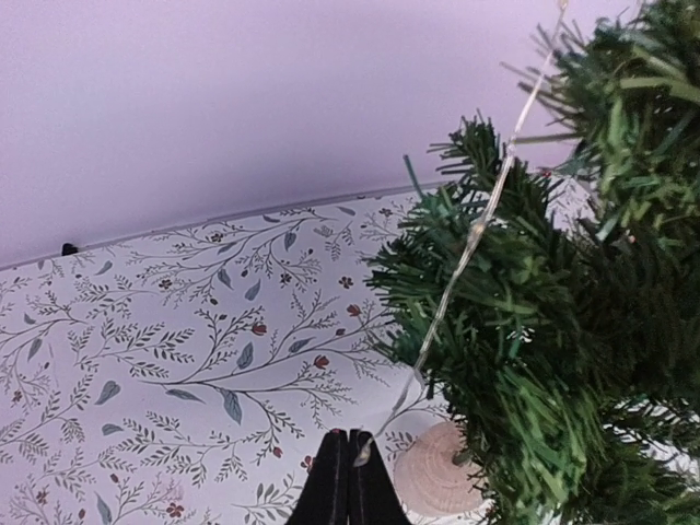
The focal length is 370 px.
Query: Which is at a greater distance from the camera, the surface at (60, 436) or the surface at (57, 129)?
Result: surface at (57, 129)
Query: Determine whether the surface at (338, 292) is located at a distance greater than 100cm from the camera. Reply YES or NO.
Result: NO
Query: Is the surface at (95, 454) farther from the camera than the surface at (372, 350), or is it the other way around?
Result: surface at (372, 350)
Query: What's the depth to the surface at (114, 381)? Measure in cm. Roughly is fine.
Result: 31
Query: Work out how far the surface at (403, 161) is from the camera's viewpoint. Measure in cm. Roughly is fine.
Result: 56
